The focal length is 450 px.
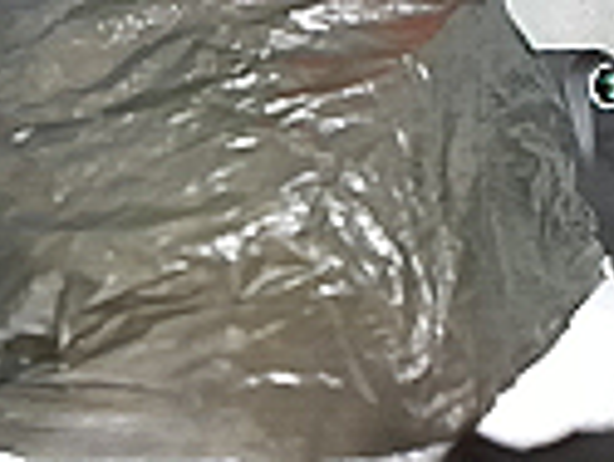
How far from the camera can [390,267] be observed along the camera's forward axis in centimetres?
13.5

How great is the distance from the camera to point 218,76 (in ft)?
0.461

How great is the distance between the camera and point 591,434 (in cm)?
15.6

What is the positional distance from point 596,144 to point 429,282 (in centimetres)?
52.3

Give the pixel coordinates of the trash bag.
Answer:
(243, 223)

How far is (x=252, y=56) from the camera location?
140 millimetres

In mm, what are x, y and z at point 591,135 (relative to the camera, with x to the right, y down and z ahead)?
(351, -118, 535)

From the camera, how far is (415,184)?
13.7 cm

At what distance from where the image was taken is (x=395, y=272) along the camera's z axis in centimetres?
13.5

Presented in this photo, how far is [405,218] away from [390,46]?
0.060 m

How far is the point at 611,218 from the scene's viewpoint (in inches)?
20.91

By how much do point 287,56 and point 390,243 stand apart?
66mm

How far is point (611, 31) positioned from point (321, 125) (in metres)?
1.101

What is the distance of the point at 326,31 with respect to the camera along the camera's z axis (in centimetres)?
13.9

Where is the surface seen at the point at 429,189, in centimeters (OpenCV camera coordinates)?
(3.8, -1.3, 13.8)
